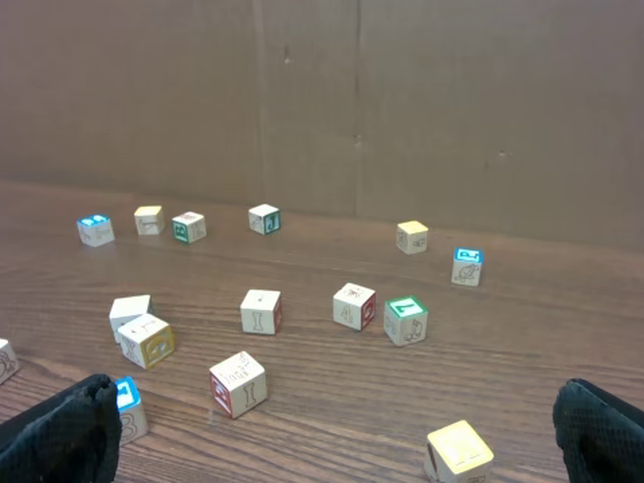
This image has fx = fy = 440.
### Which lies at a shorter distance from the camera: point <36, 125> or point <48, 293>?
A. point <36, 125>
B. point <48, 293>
B. point <48, 293>

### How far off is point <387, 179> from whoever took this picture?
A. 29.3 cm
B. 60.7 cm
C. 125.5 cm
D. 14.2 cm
B. 60.7 cm

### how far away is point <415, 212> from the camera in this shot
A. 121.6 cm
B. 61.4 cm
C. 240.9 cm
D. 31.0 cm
B. 61.4 cm

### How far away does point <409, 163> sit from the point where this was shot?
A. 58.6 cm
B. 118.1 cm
A. 58.6 cm

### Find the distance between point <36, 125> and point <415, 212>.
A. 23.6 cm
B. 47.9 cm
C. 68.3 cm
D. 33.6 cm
C. 68.3 cm

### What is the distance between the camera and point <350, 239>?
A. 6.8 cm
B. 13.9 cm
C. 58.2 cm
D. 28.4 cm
C. 58.2 cm

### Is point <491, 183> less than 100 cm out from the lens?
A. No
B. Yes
B. Yes

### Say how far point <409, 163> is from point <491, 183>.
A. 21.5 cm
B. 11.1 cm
B. 11.1 cm

